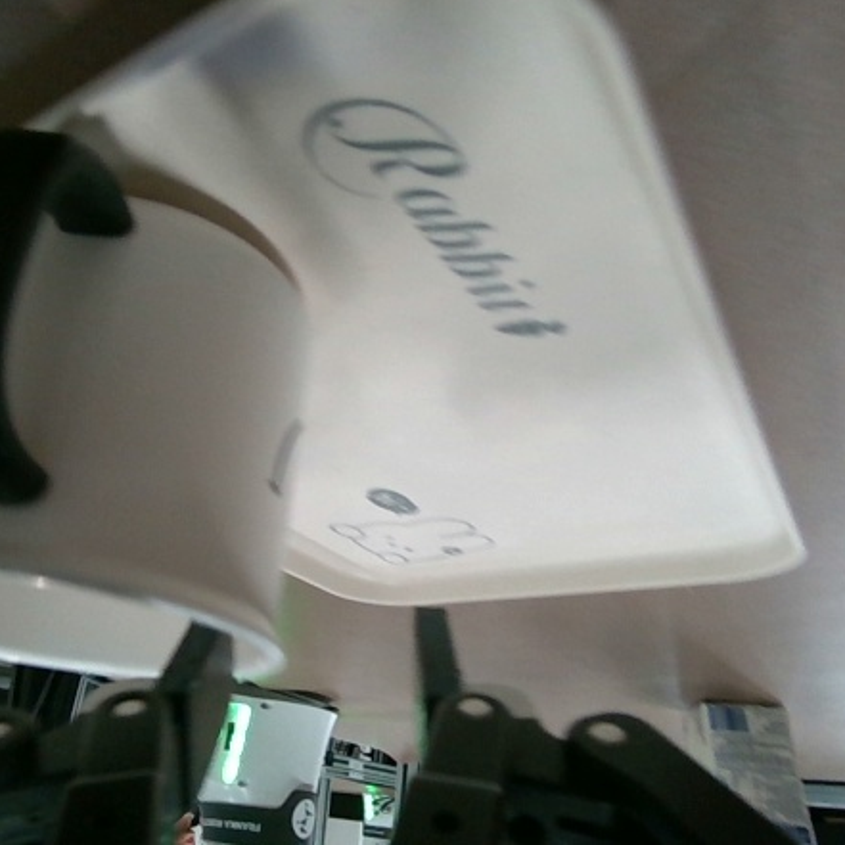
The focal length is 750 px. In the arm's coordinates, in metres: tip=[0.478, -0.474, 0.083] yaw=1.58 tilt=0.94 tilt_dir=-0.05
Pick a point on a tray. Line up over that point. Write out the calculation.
Tray: pixel (409, 102)
Where the gripper would land: (350, 349)
Gap right in the image ≈ 0.014 m
Gap up in the image ≈ 0.085 m
Image right, in the arm's axes = (cos(yaw), sin(yaw)) = (cos(1.58), sin(1.58)) = (-0.009, 1.000)
Image up, in the arm's axes = (-sin(yaw), cos(yaw)) = (-1.000, -0.009)
Move = gap right · image right + gap up · image up = 0.014 · (-0.009, 1.000) + 0.085 · (-1.000, -0.009) = (-0.085, 0.013) m
New position = tip + move = (0.478, -0.474) + (-0.085, 0.013) = (0.393, -0.461) m
Distance to move = √((-0.085)² + 0.013²) = 0.086 m
Lined up already (within 0.02 m)? 0.086 ≥ 0.02, so no
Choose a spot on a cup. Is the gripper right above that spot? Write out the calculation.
Cup: pixel (73, 495)
Where the gripper would land: (350, 349)
Gap right in the image ≈ -0.038 m
Gap up in the image ≈ 0.059 m, ignoring height (the point only appears below the landing spot because of the viewpoint)
Image right, in the arm's axes = (cos(yaw), sin(yaw)) = (cos(1.58), sin(1.58)) = (-0.009, 1.000)
Image up, in the arm's axes = (-sin(yaw), cos(yaw)) = (-1.000, -0.009)
Move = gap right · image right + gap up · image up = -0.038 · (-0.009, 1.000) + 0.059 · (-1.000, -0.009) = (-0.059, -0.039) m
New position = tip + move = (0.478, -0.474) + (-0.059, -0.039) = (0.419, -0.513) m
Distance to move = √((-0.059)² + (-0.039)²) = 0.071 m
Lined up (within 0.02 m)? 0.071 ≥ 0.02, so no
